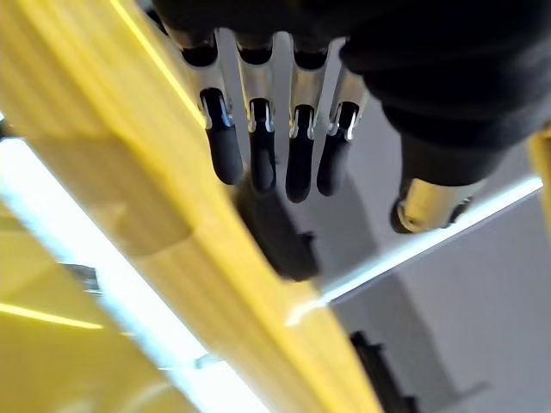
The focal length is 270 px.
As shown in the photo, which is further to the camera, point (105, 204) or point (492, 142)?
point (105, 204)

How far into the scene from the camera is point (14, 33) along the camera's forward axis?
0.132 metres

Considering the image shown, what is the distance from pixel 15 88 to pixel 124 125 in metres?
0.051

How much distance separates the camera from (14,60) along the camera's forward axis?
0.438 ft

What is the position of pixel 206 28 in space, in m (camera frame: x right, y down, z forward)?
(-0.019, -0.049, 0.068)

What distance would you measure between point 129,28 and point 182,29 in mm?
131

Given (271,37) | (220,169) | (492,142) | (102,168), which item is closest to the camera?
(492,142)

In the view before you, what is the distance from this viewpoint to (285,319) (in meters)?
0.223

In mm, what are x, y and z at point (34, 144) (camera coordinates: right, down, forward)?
(-139, -44, 150)

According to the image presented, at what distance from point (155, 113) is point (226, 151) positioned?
8.4 cm

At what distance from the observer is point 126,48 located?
0.164 metres

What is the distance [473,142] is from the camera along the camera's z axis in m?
0.059

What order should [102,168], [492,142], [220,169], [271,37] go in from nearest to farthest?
[492,142] < [271,37] < [220,169] < [102,168]

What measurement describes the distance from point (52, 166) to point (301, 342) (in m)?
0.231

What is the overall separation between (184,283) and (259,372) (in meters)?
0.111

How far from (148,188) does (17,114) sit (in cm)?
7.3

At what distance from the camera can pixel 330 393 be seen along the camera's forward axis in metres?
0.257

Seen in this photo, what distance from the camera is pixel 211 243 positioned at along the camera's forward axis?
0.182 metres

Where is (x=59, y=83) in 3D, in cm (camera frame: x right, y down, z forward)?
(-12.3, -7.6, 14.7)

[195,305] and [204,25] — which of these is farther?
[195,305]

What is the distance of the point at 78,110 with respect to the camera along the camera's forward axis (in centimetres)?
15.6

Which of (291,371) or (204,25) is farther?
(291,371)

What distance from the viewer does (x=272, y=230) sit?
0.232m
